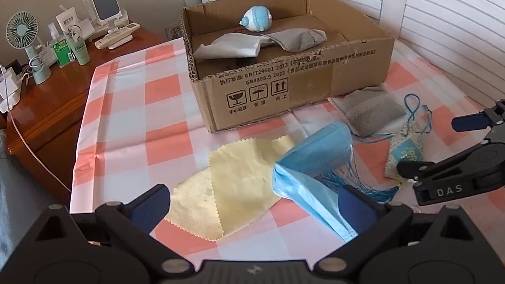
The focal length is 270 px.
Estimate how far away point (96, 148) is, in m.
0.29
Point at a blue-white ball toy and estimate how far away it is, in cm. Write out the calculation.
Pixel: (257, 19)
Edges: (246, 11), (270, 27)
Span in pixels = √((270 − 246)² + (27 − 11)²) = 29 px
Real span ≈ 4.7 cm
Depth = focal length × real span ÷ span in pixels = 270 × 4.7 ÷ 29 = 43.8 cm
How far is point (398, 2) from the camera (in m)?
0.42
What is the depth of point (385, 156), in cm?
25.8
